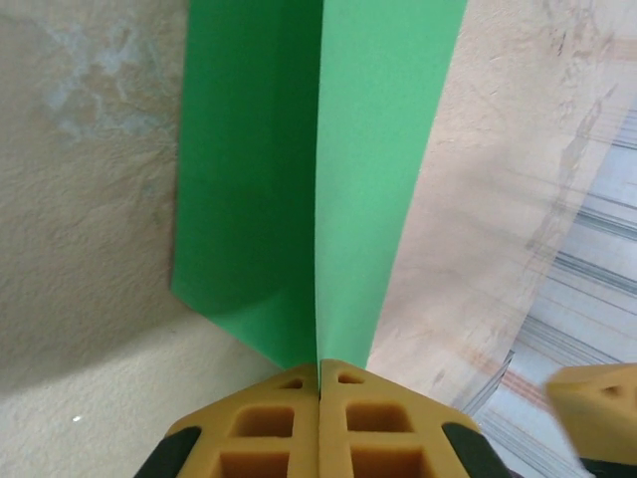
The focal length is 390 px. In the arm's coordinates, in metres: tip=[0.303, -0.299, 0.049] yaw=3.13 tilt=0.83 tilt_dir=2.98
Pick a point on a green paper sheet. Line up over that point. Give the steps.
Green paper sheet: at (359, 79)
Where the gripper would land: (289, 355)
Error right in the picture ~ 0.045 m
Error up in the picture ~ 0.060 m
Picture right, in the arm's axes = (cos(yaw), sin(yaw)) = (cos(3.13), sin(3.13)) = (-1.000, 0.012)
Picture up, in the arm's axes = (-sin(yaw), cos(yaw)) = (-0.012, -1.000)
Move = error right * picture right + error up * picture up = 0.045 * (-1.000, 0.012) + 0.060 * (-0.012, -1.000) = (-0.046, -0.059) m
Goal = tip + move = (0.303, -0.299) + (-0.046, -0.059) = (0.257, -0.358) m
Length of the move = sqrt((-0.046)**2 + (-0.059)**2) = 0.075 m
Lined up to begin with (within 0.02 m)? 0.075 >= 0.02, so no
